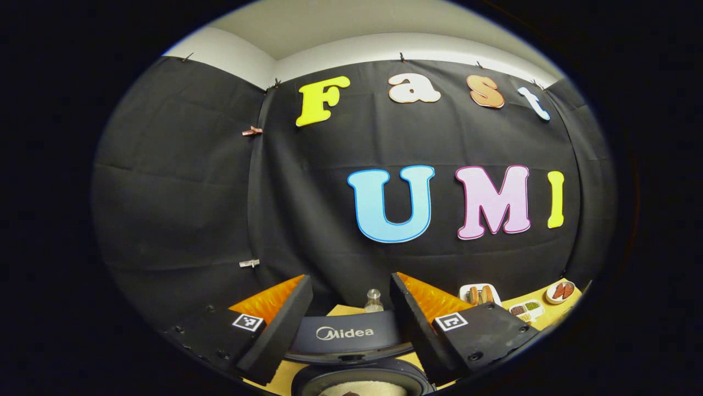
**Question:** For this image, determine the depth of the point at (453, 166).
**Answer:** 22.3 inches

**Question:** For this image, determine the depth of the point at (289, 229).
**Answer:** 29.2 inches

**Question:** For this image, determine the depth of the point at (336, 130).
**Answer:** 28.4 inches

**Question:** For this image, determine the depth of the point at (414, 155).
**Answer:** 24.2 inches

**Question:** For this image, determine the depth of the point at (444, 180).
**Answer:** 22.7 inches

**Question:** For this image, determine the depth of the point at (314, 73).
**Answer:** 32.3 inches

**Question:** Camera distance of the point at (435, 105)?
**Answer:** 23.2 inches

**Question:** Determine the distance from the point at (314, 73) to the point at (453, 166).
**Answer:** 40.3 inches

